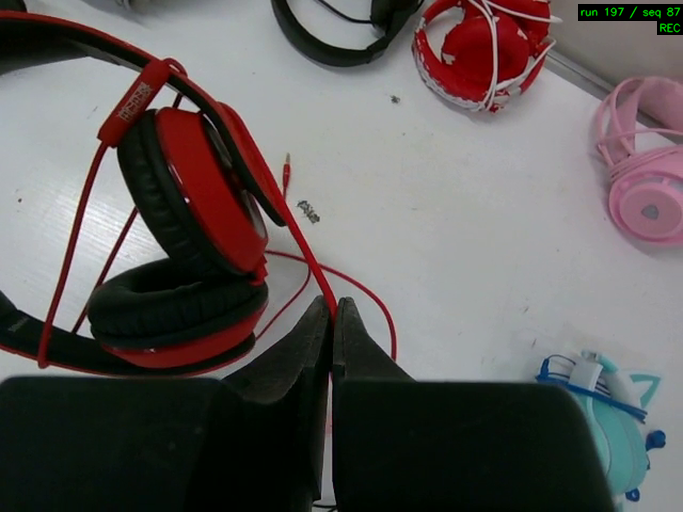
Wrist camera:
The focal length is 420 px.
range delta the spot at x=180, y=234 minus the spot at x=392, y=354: -23.9 centimetres
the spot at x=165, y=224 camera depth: 18.8 centimetres
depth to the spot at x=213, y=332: 20.5 centimetres
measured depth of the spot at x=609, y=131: 49.3 centimetres
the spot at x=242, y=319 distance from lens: 21.5 centimetres
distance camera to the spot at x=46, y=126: 40.9 centimetres
